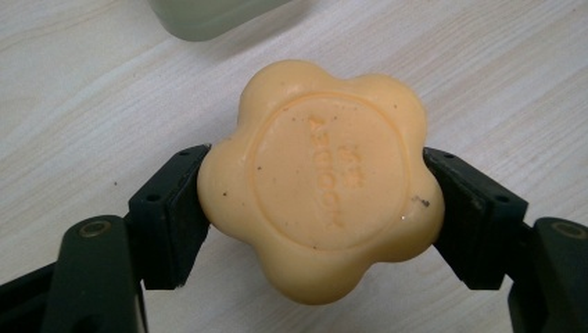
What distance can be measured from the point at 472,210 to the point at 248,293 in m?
0.102

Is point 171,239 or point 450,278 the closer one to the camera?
point 171,239

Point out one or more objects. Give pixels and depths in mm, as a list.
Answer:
- orange flower-shaped soap (319, 182): 72 mm

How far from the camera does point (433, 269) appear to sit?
0.141 metres

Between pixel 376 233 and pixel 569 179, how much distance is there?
14.0 cm

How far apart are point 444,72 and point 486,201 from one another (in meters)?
0.101

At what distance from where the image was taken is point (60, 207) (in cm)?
13.6

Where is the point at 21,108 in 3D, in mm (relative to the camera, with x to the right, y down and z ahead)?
(-127, -27, 139)

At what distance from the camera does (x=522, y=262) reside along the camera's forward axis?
69 mm

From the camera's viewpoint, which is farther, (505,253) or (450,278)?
(450,278)

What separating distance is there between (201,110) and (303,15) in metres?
0.068

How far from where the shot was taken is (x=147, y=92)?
142 millimetres

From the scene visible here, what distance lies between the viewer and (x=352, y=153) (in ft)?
0.242

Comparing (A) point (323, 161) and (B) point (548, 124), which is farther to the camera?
(B) point (548, 124)

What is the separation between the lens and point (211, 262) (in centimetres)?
13.7

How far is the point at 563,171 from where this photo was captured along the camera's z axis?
0.148m

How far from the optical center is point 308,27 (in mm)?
148

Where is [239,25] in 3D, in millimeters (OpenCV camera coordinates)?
(-27, -69, 146)
